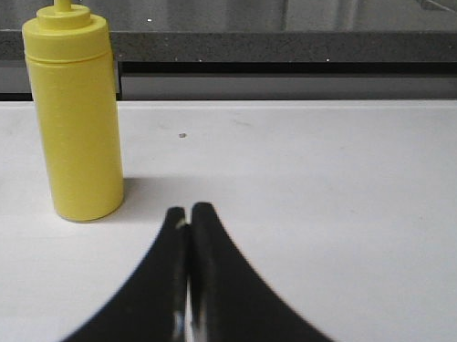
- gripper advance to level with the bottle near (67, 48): 20.8 cm
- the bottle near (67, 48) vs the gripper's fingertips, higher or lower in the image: higher
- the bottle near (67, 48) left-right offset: 8.8 cm left
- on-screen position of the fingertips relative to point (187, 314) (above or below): above
